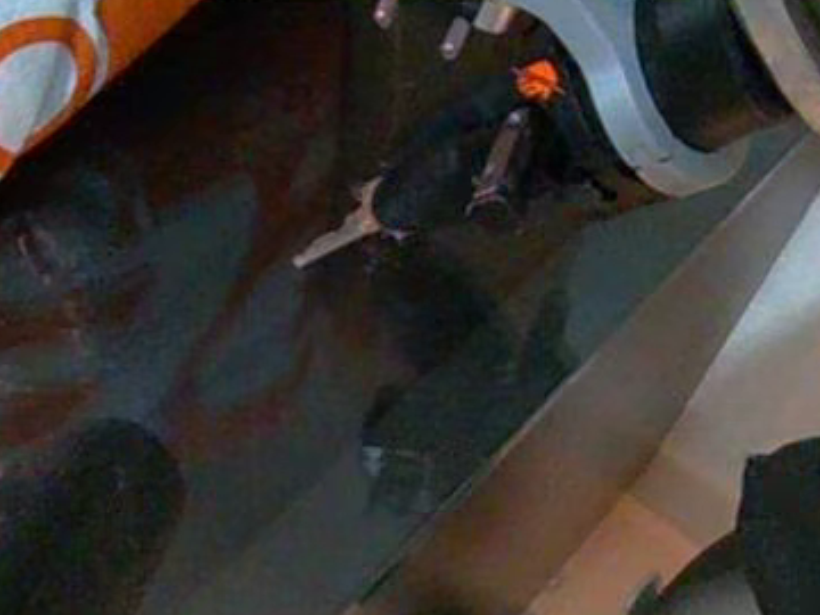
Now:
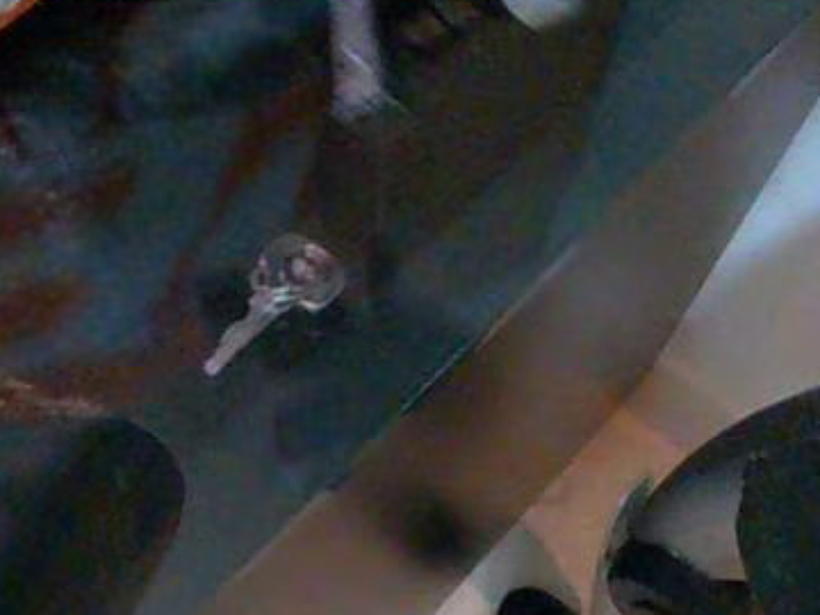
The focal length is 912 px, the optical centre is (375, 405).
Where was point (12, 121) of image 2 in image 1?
[34, 236]
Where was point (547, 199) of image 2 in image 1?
[547, 312]
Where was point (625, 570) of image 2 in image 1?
out of view
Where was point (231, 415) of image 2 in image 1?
[243, 526]
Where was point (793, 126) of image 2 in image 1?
[783, 225]
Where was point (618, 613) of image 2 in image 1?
out of view
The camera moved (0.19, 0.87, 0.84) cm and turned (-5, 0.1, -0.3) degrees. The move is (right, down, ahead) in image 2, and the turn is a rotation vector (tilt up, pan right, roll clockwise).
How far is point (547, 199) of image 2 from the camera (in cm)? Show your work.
Same point in image 1: (547, 312)
Lens distortion: small
Without the rotation = (547, 312) rotated by (5, -0.1, 0.3) degrees = (548, 232)
Disparity in y = 232 - 199 = 33 px
Pixels from centre = 232 - 405 = -173 px
Depth = (focal length · move down - pixels from centre · move ahead) / disparity = (912 · 0.87 - (-173) · 0.84) / 33 = (793.44 - (-145.32)) / 33 = 938.76 / 33 = 28.4 cm
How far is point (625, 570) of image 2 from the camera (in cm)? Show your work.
Same point in image 1: out of view, so can't triangulate
Depth ≈ 50.7 cm
